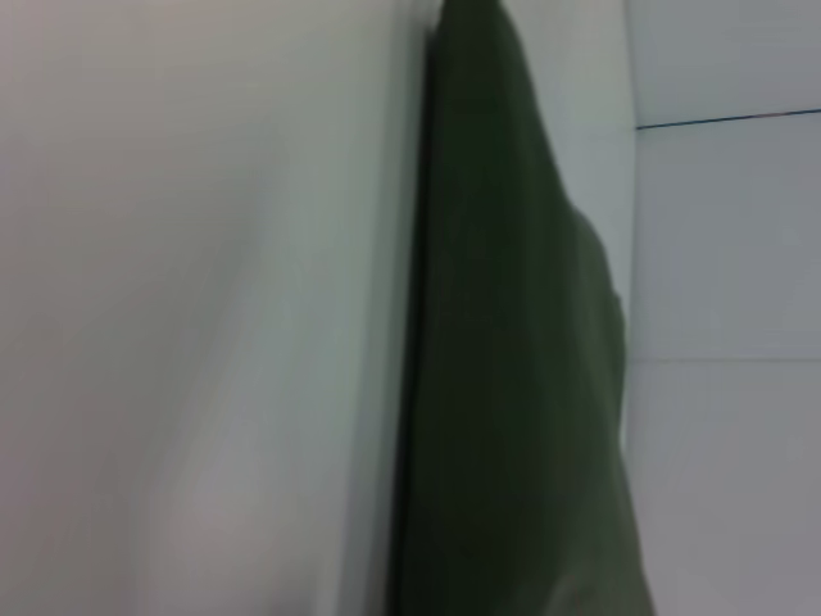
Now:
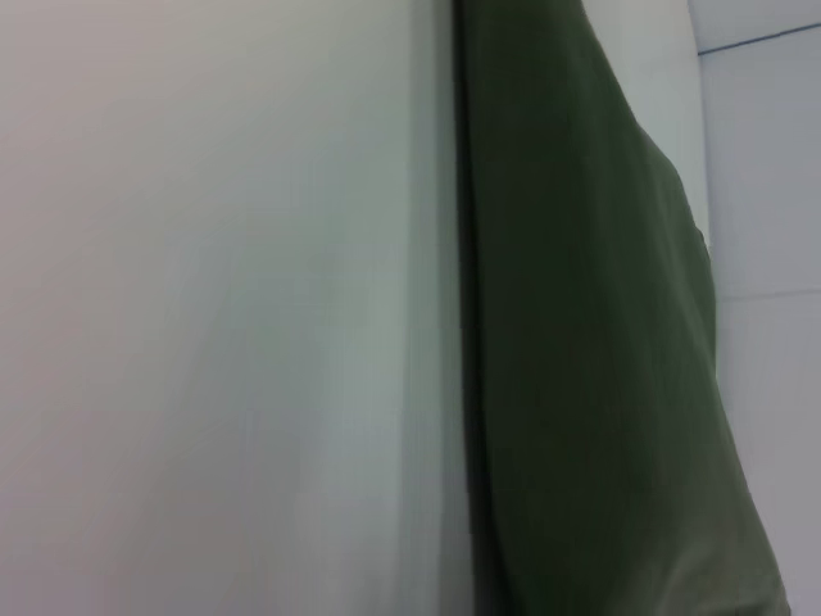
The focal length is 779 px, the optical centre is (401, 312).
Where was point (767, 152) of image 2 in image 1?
[689, 226]
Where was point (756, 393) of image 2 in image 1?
[658, 450]
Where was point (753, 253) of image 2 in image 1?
[668, 319]
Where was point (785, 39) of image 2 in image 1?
[716, 124]
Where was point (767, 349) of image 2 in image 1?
[673, 410]
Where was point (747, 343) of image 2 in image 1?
[655, 402]
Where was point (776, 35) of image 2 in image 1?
[708, 120]
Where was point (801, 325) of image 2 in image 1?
[704, 390]
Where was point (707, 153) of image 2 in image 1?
[635, 221]
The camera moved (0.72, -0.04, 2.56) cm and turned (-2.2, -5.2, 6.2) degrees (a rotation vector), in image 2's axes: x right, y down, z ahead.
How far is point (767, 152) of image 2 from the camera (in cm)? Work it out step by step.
Match in image 1: (689, 226)
Lens distortion: small
With the camera's turn undone = (689, 226) rotated by (2.2, 5.2, -6.2) degrees = (761, 156)
Parallax in x = 761 - 767 = -6 px, too small to triangulate
Depth by eye ≈ 96.1 cm
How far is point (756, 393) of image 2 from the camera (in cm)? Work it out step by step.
Match in image 1: (658, 450)
Lens distortion: small
With the camera's turn undone = (658, 450) rotated by (2.2, 5.2, -6.2) degrees = (750, 391)
Parallax in x = 750 - 756 = -6 px, too small to triangulate
Depth by eye ≈ 83.0 cm
